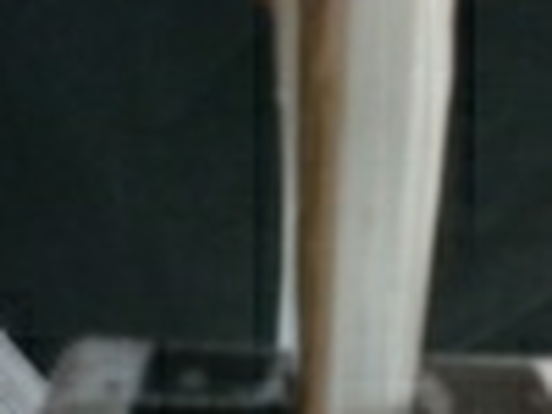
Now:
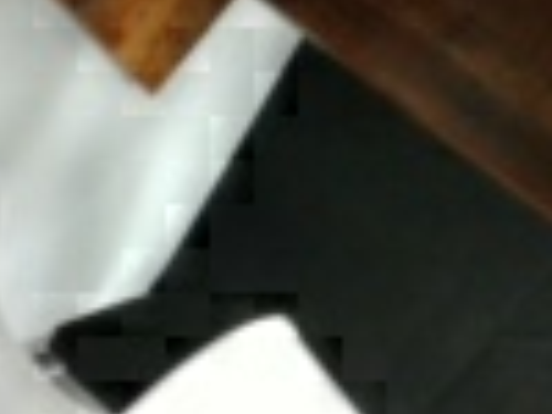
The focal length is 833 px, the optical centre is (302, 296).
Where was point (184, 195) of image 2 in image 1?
out of view
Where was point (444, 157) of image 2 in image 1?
out of view
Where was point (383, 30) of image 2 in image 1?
out of view
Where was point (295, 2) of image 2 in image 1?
out of view
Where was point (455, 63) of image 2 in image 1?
out of view
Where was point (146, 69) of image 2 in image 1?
out of view
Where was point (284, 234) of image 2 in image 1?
out of view
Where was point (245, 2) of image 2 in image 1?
out of view
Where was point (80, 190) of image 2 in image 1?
out of view
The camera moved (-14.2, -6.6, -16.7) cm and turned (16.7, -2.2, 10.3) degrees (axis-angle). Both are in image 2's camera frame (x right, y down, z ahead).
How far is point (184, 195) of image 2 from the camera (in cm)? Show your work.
Same point in image 1: out of view, so can't triangulate
Depth by eye ≈ 55.0 cm
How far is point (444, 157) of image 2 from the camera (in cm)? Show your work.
Same point in image 1: out of view, so can't triangulate
Depth by eye ≈ 63.5 cm
